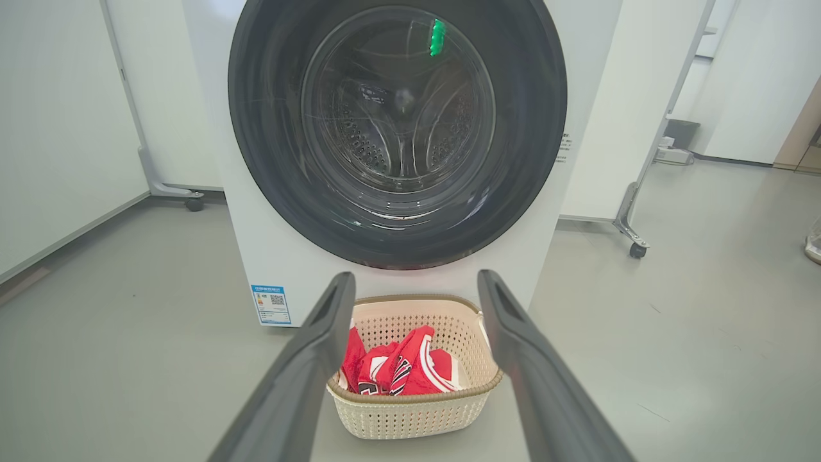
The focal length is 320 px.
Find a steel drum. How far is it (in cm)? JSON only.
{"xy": [397, 128], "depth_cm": 54.7}
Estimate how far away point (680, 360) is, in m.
0.685
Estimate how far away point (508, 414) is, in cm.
55.9
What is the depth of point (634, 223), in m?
1.358
